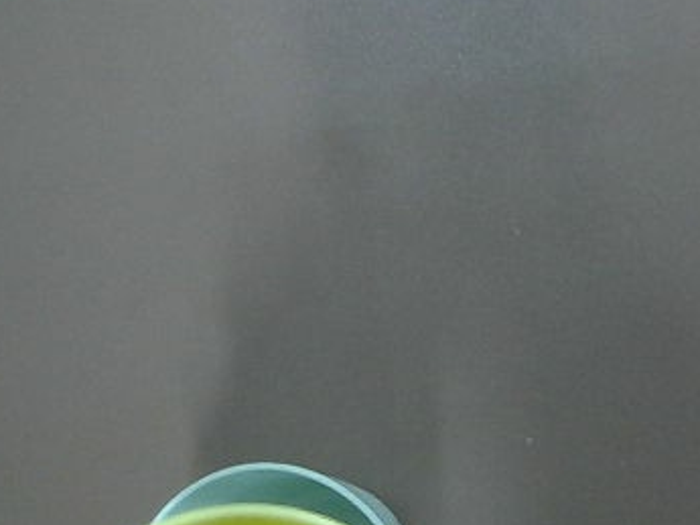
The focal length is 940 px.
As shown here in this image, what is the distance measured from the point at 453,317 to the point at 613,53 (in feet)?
0.377

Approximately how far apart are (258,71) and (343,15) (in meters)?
0.040

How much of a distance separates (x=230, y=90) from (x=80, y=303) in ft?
0.328

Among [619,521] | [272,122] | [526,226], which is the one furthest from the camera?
[272,122]

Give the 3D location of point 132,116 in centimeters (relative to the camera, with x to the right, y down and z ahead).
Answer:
(-8.6, -5.8, 37.3)

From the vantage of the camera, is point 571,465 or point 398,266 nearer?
point 571,465

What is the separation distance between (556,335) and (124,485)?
0.165m

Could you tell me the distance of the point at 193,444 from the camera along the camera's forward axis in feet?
1.134

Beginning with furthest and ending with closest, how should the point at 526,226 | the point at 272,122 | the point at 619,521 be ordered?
the point at 272,122 > the point at 526,226 > the point at 619,521

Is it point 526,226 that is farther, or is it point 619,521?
point 526,226

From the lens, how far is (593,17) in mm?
345

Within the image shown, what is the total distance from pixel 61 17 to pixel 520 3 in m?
0.186

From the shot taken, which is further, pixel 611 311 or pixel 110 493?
pixel 110 493

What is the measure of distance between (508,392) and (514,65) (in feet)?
0.398

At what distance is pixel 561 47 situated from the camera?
1.132ft

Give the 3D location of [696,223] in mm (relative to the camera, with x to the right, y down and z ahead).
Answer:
(123, -14, 325)

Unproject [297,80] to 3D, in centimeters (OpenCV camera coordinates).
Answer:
(-2.0, -7.1, 36.2)

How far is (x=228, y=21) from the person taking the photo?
37.2 centimetres

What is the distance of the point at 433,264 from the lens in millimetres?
340

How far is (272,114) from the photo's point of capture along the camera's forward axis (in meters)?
0.362

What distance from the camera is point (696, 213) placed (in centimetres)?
32.6

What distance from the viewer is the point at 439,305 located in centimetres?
33.7

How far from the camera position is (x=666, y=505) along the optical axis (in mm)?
312
